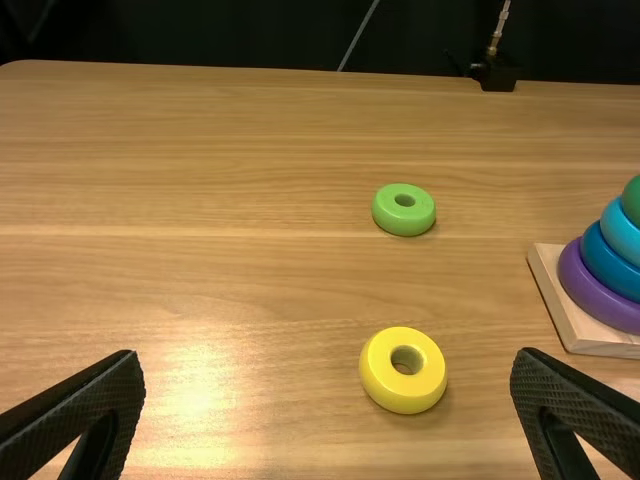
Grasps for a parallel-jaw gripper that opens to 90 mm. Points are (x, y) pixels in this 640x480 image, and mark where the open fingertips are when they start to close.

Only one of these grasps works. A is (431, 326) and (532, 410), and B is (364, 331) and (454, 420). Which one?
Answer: B

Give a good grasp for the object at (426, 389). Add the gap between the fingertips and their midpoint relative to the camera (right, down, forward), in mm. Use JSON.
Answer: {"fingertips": [[344, 351], [459, 404]], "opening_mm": 69, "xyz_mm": [43, 79, 221]}

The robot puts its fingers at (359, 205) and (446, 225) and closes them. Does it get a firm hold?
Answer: Yes

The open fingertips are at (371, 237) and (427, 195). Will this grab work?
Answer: Yes

